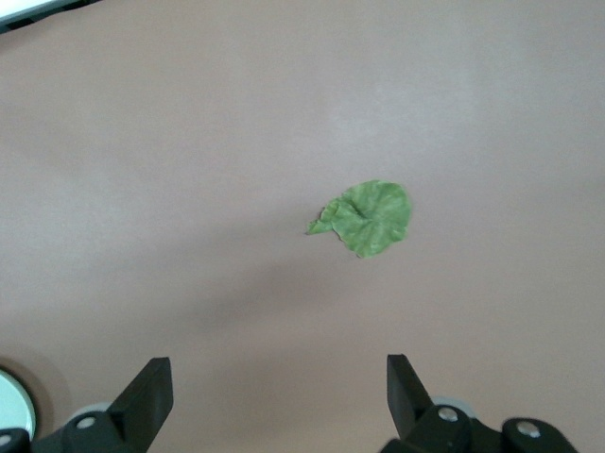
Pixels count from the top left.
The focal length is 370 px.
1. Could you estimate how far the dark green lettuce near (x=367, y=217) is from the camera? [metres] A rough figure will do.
0.52 metres.
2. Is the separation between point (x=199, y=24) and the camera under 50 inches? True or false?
True.
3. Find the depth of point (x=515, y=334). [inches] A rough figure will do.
21 inches.
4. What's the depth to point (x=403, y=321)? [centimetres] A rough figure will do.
54 centimetres.
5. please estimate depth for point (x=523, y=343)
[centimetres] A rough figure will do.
53 centimetres.
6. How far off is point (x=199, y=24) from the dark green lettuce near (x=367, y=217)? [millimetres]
351 millimetres.
